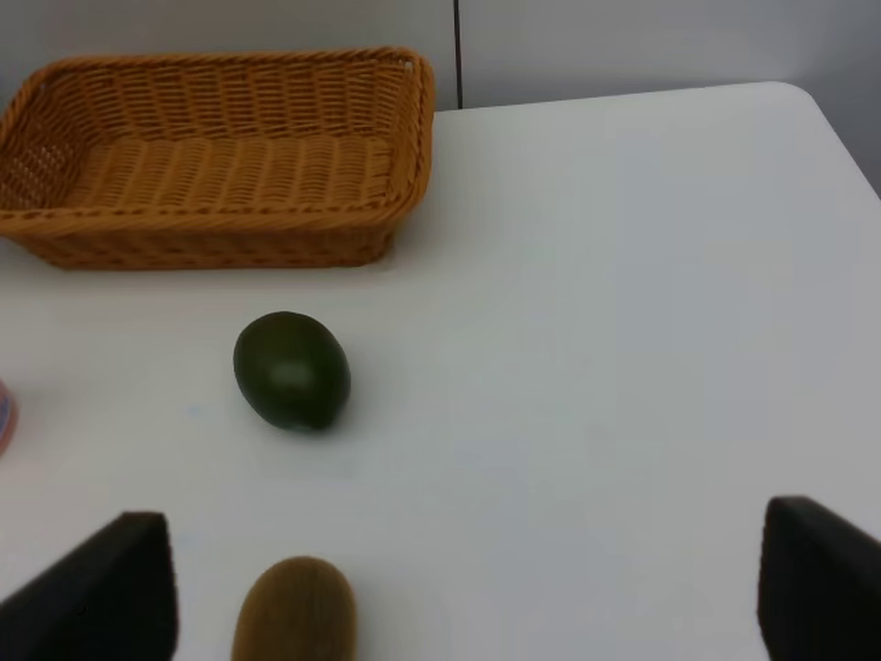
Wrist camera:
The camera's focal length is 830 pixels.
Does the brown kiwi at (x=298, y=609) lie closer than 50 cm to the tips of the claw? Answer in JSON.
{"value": true}
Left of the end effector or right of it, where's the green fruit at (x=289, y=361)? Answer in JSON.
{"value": "left"}
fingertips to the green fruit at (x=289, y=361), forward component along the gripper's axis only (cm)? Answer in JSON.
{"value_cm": 29.5}
